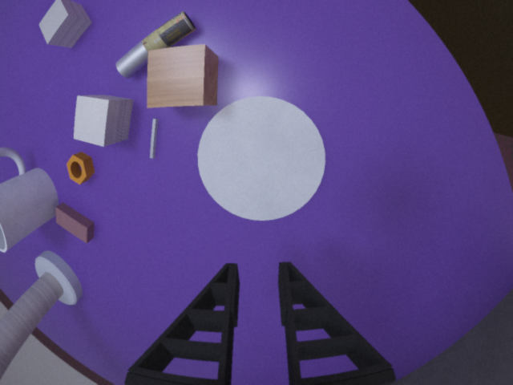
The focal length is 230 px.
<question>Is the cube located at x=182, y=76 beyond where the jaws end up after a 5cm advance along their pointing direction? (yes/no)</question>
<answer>Yes</answer>
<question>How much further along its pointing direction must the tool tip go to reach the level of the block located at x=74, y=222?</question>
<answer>7cm</answer>
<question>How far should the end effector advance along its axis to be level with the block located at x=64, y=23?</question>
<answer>9cm</answer>
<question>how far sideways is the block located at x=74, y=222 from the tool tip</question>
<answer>Left 19cm</answer>
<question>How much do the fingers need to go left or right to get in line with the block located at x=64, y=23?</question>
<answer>Left 16cm</answer>
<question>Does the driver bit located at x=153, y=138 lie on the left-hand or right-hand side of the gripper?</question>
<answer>Left</answer>
